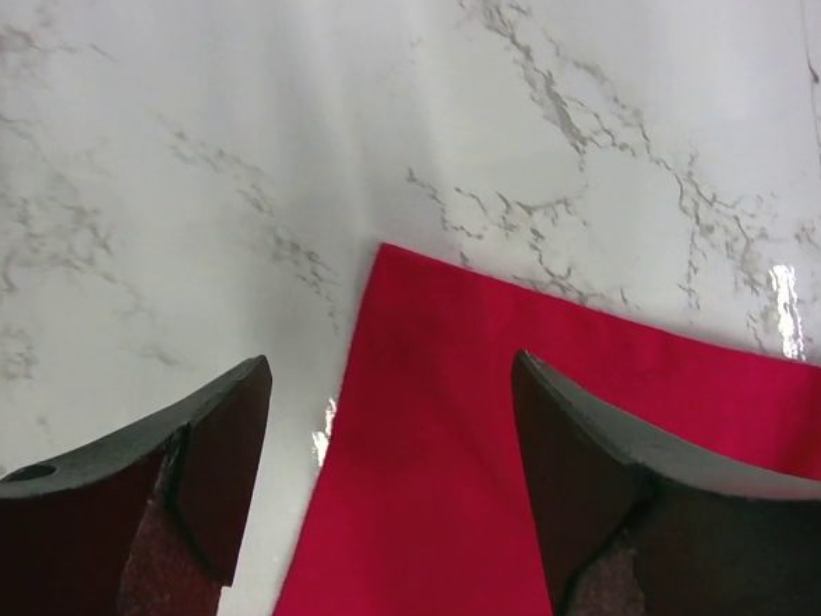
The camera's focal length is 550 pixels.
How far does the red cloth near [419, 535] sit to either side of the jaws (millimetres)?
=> 10 mm to the right.
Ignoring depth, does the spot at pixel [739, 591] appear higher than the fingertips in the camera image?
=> No.
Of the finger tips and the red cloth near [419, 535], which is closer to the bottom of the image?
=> The red cloth near [419, 535].
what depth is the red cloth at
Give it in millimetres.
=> Approximately 186 mm.
